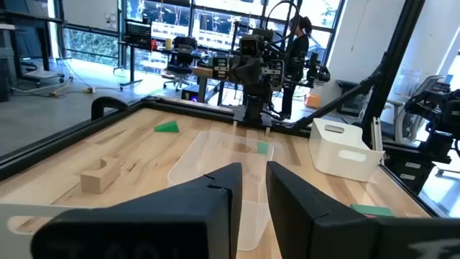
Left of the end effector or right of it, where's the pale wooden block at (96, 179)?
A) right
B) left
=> B)
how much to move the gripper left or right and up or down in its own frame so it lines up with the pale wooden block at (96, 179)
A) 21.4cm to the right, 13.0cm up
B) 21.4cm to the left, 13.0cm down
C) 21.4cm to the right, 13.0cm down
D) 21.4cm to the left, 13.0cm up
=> B)
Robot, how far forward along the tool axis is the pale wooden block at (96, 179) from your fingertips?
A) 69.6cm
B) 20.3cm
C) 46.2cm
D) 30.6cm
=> B)
